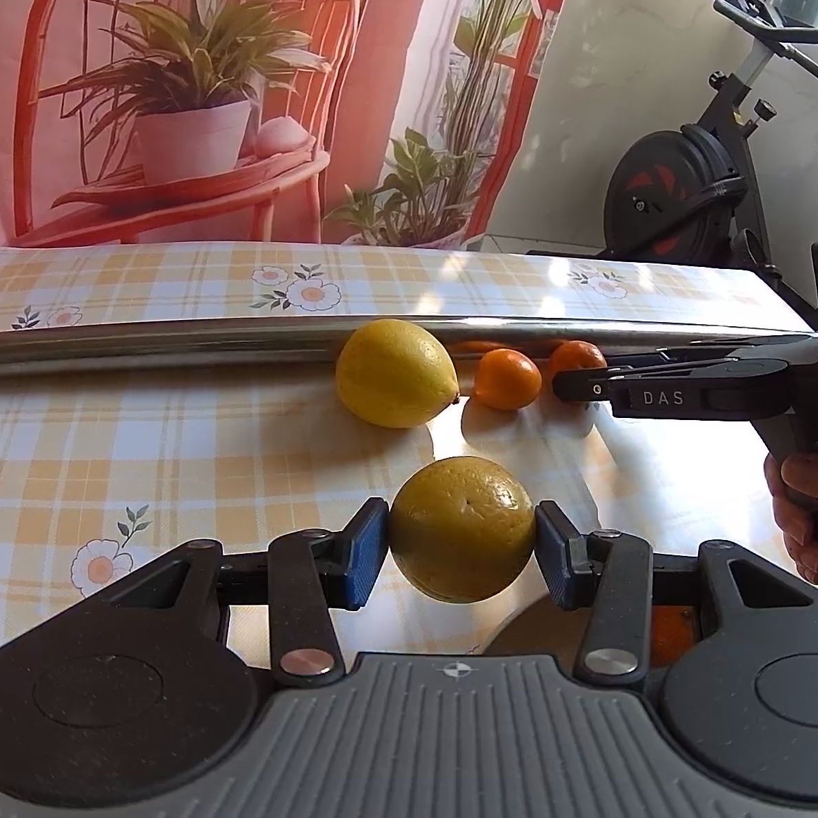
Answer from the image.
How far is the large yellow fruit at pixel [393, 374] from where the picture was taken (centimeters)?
It's about 24.5 cm away.

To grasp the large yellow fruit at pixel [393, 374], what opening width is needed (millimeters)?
It's about 57 mm across.

